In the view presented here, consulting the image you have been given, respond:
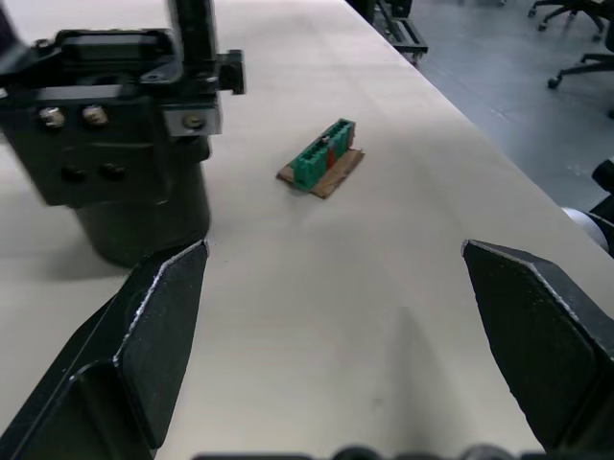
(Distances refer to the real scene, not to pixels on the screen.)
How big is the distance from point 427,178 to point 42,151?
15.4cm

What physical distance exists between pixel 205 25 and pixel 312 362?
9.9 cm

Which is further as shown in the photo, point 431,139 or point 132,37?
point 431,139

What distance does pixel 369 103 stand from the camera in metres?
0.236

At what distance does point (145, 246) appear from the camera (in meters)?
0.128

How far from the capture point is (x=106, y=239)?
126mm

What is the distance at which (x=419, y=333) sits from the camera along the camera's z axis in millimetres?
122

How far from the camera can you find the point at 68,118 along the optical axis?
8.9 cm

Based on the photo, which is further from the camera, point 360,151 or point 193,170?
point 360,151

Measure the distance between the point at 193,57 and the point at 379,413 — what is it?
4.33 inches

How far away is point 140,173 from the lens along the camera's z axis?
100 millimetres

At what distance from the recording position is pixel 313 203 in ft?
0.552

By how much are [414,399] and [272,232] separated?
0.080 meters

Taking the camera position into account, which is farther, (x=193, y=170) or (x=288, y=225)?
(x=288, y=225)

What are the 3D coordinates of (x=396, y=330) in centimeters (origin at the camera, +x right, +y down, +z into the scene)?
(3.0, 3.4, 12.3)

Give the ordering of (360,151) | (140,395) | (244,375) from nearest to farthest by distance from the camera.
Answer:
(140,395), (244,375), (360,151)

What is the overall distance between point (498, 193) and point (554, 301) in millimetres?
124

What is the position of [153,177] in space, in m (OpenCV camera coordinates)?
(-0.041, -0.013, 0.102)

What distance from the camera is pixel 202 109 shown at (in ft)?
0.332

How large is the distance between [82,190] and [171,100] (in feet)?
0.111

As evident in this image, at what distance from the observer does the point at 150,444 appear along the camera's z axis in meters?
0.066

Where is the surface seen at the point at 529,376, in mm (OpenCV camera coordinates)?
(44, 30, 73)

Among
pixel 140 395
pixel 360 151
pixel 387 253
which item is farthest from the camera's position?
pixel 360 151
